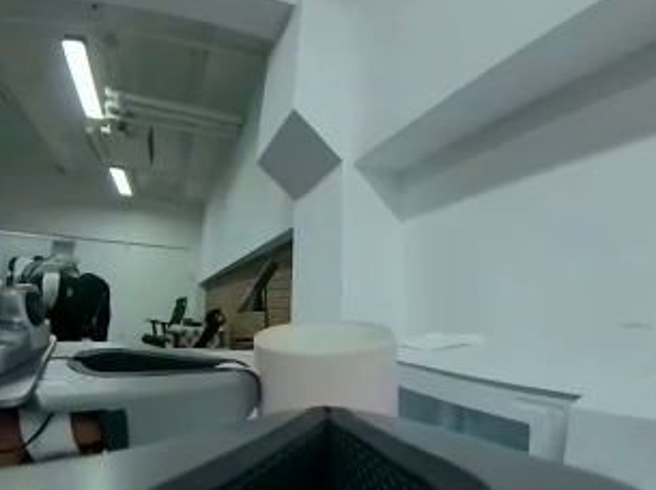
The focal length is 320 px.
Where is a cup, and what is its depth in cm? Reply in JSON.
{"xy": [325, 368], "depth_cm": 15.8}
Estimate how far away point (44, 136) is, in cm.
364.4
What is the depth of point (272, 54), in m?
1.229
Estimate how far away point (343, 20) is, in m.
1.000
